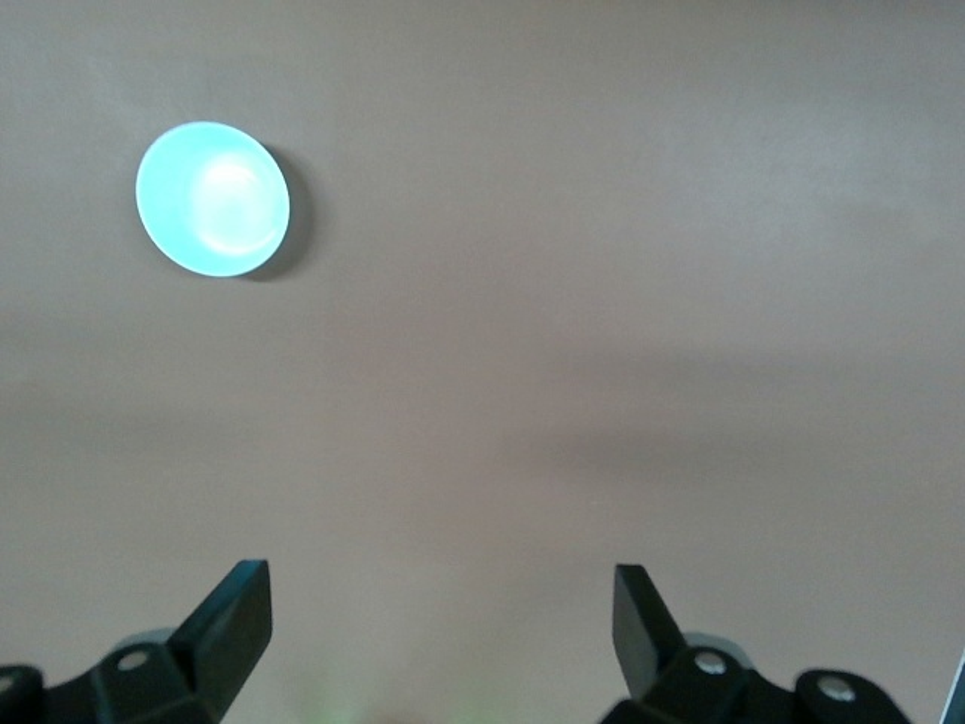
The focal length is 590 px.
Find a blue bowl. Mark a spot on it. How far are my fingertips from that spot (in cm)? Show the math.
Where the fingertips would meet: at (447, 576), depth ≈ 16.4 cm
Blue bowl: at (213, 201), depth ≈ 50.7 cm
Forward = object depth - fingertip depth = 50.7 - 16.4 = 34.3 cm
Right of the fingertips ≈ -22.8 cm
Down from the fingertips ≈ -20.2 cm
Straight-line distance = √(forward² + right² + down²) = √(34.3² + (-22.8)² + (-20.2)²) = 45.9 cm
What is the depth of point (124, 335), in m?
0.533
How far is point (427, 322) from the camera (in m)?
0.549
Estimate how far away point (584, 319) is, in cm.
55.9
